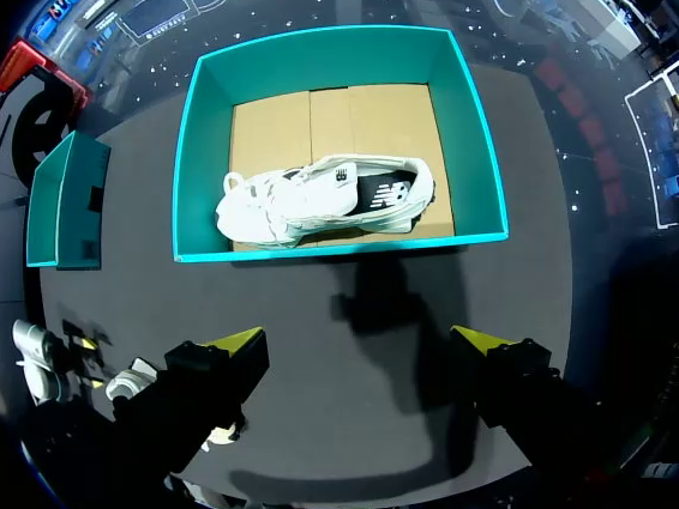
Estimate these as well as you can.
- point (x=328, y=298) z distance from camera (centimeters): 37.4
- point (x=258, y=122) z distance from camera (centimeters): 37.7
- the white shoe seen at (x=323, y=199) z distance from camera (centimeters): 26.1
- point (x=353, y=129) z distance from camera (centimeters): 36.9
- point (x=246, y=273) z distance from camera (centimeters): 38.2
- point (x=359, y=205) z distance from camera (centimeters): 32.7
